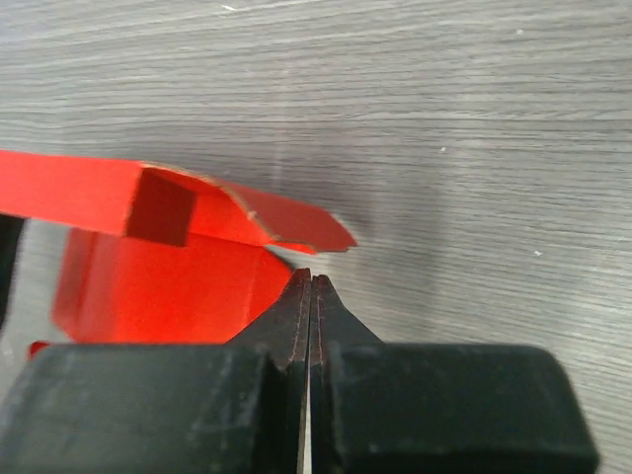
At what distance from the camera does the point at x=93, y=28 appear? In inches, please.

It's 9.1 inches away.

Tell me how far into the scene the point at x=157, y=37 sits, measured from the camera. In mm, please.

I'd say 211 millimeters.

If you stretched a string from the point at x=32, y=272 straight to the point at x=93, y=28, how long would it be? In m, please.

0.169 meters or so.

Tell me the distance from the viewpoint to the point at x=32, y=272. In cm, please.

Approximately 27.0 centimeters.

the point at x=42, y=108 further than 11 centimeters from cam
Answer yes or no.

yes

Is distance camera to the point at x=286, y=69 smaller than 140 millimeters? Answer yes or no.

no

